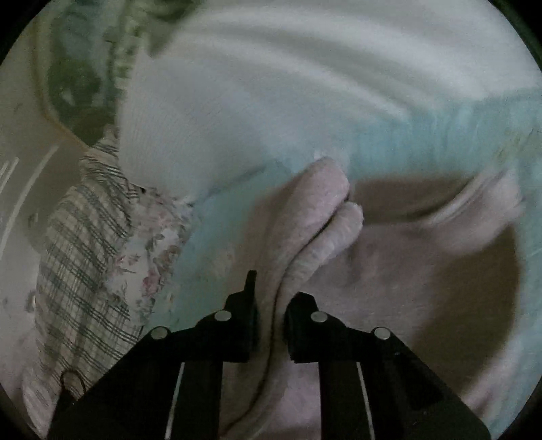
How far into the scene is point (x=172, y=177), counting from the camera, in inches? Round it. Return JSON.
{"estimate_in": 21}
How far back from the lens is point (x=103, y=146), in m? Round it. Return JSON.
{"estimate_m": 0.63}
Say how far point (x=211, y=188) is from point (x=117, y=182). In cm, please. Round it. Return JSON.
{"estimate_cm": 44}
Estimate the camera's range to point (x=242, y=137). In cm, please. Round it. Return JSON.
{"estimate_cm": 35}
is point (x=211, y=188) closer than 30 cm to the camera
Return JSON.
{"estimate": false}
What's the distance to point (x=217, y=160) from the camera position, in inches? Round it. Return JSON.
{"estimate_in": 16}
